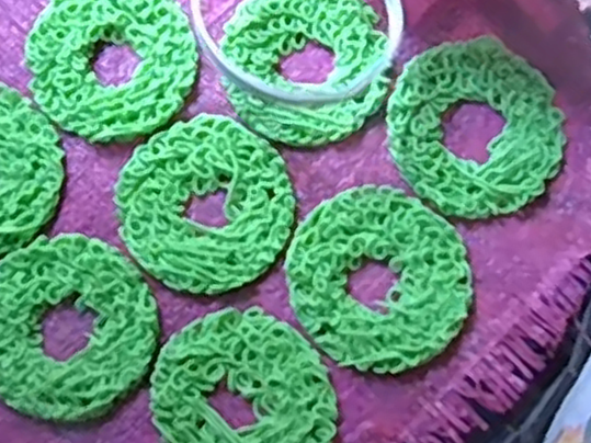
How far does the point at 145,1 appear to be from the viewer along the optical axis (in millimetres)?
374

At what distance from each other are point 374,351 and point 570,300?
8.9 cm

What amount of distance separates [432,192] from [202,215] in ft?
0.347

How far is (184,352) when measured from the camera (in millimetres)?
357

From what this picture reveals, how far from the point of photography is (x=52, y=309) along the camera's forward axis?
367mm

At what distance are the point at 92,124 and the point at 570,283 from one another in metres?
0.228

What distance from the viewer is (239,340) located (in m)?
0.361

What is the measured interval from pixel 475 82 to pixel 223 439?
0.641 ft

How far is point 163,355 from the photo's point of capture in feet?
1.171

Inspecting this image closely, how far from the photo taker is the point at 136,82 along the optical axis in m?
0.371

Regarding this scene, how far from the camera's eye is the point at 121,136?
14.41 inches

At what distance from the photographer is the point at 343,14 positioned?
1.221 feet

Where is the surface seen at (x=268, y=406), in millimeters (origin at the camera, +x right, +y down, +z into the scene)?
(-12, 80, 357)

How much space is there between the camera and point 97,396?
0.356 meters

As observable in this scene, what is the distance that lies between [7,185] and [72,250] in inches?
1.72

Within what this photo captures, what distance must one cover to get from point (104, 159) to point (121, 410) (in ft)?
0.373

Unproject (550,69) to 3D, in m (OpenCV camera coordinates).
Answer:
(0.119, -0.071, 0.369)

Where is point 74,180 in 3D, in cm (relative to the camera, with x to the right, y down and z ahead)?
(-10.4, -1.9, 37.4)
